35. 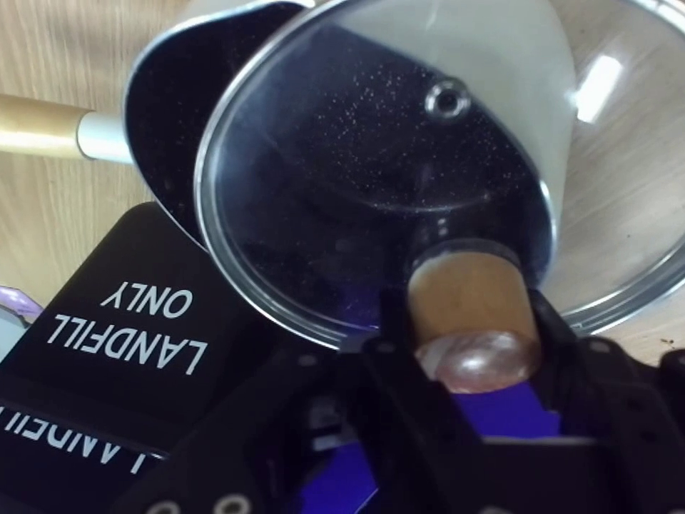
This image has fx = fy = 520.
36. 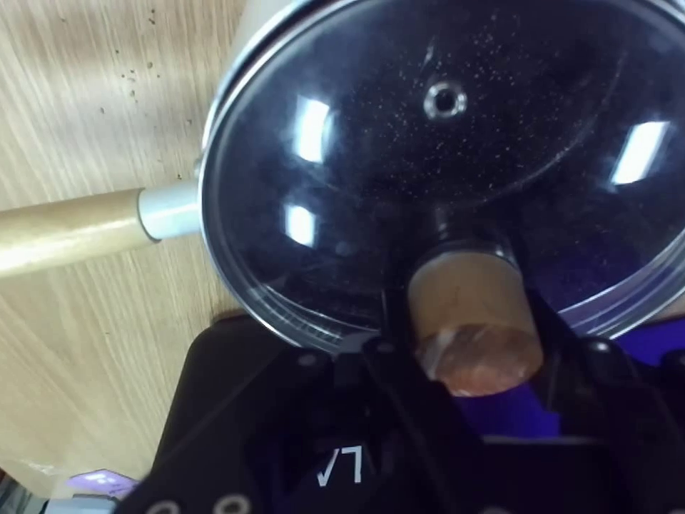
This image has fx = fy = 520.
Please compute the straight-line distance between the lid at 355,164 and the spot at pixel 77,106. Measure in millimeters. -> Approx. 178 millimetres.
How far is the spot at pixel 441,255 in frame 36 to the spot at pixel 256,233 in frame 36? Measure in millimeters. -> Approx. 59 millimetres.
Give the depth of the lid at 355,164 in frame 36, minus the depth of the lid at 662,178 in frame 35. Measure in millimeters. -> -71 millimetres.
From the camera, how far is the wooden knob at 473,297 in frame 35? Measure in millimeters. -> Approx. 144 millimetres.
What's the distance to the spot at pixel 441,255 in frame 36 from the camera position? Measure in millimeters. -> Approx. 159 millimetres.
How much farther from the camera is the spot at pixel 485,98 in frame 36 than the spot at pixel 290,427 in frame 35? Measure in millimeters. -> 35 millimetres.
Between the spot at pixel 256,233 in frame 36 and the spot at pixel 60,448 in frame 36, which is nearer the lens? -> The spot at pixel 256,233 in frame 36.
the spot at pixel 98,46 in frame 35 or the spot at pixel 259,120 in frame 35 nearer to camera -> The spot at pixel 259,120 in frame 35.
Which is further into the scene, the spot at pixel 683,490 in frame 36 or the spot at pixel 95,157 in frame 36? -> The spot at pixel 95,157 in frame 36.
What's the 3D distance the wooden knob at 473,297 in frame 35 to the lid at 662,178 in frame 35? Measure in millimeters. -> Approx. 139 millimetres.
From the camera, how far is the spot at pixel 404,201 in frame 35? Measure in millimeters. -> Approx. 165 millimetres.
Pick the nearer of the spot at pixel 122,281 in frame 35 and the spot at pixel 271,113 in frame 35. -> The spot at pixel 271,113 in frame 35.
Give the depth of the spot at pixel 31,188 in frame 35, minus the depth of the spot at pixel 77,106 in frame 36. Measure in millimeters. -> 201 millimetres.
